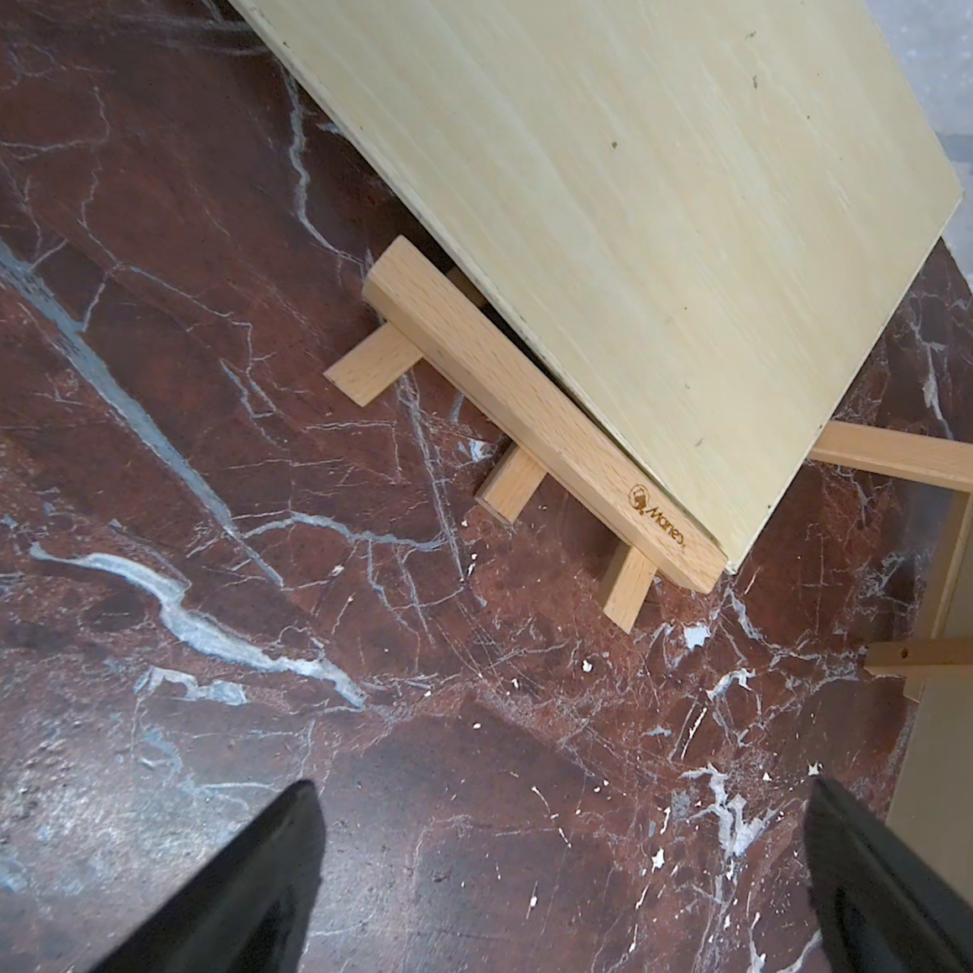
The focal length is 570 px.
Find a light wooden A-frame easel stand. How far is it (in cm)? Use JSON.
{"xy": [435, 327], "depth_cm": 21.0}
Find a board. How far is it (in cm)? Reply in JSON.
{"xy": [670, 163], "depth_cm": 26.7}
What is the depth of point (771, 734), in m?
0.379
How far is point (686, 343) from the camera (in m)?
0.272
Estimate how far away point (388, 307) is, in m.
0.212
